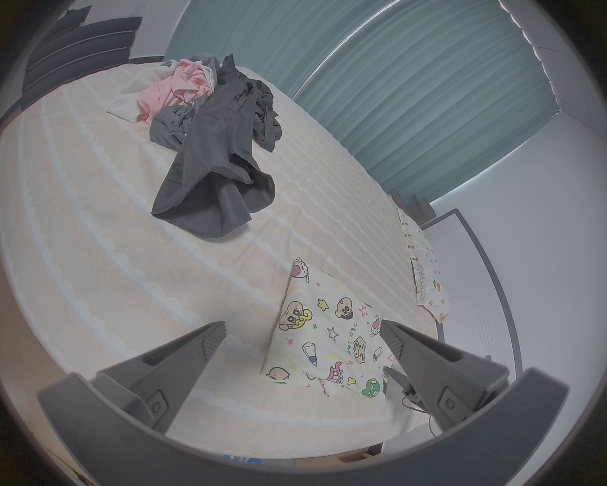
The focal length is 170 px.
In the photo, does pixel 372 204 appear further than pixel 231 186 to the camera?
Yes

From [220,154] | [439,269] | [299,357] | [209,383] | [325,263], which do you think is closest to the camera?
[209,383]

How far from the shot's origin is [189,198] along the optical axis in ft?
0.728

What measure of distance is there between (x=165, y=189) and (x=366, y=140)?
1566 mm

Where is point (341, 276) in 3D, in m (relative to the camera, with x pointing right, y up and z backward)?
(0.088, -0.078, -0.379)

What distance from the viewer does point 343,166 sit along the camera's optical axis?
825 millimetres

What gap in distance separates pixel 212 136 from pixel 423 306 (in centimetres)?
104.9

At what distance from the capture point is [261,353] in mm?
193

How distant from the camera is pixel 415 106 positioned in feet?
3.086

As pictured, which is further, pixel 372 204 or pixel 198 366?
pixel 372 204

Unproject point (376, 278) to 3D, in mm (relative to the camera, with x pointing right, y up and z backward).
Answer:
(230, -113, -490)

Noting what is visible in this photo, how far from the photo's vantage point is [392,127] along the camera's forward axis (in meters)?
1.131

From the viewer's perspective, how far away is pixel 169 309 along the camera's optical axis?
0.152m

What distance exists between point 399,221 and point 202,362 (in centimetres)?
128.7

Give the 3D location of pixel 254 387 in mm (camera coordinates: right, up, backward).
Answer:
(-63, -187, -167)

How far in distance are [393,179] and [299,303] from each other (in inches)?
67.10

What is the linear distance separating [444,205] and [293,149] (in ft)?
5.380

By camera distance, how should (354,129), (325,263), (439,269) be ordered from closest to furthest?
(325,263)
(439,269)
(354,129)

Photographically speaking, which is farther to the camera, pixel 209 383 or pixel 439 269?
pixel 439 269

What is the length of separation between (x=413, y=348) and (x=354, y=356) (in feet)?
0.784

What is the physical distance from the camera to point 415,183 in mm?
1439

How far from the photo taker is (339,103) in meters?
1.101

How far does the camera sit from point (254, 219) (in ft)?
0.970
